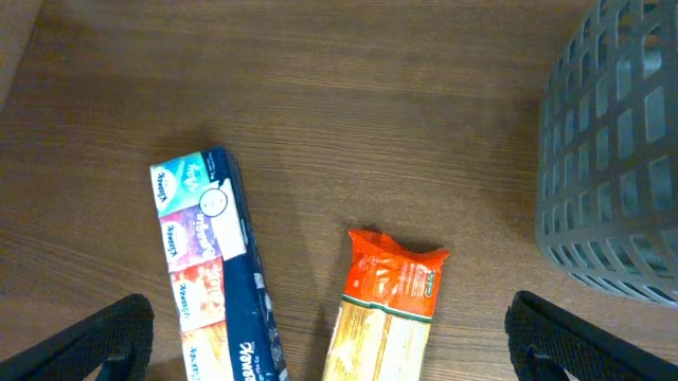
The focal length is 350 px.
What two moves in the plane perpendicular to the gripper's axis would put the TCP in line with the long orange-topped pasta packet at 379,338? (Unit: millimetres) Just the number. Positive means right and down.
(+35, +175)

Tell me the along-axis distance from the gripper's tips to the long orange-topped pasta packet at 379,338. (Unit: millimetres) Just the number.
141

